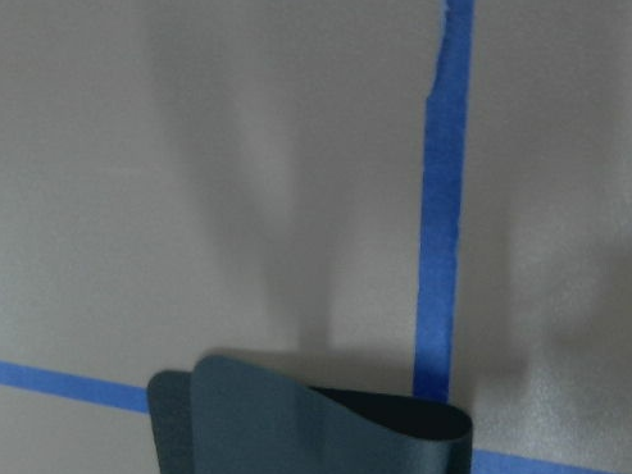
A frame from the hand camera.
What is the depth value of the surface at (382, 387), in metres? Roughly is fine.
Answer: 0.18
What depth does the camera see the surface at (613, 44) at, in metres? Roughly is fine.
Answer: 0.13
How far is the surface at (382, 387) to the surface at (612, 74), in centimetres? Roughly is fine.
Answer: 11
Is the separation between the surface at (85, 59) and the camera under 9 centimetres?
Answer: No
